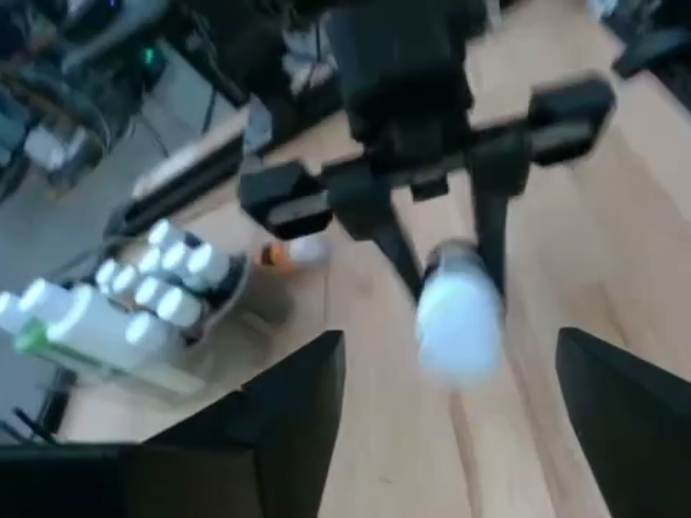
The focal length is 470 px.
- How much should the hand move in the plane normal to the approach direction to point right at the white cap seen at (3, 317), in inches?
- left: 12.7 inches, down: 4.1 inches
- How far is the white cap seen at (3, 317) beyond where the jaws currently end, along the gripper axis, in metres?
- 0.225 metres
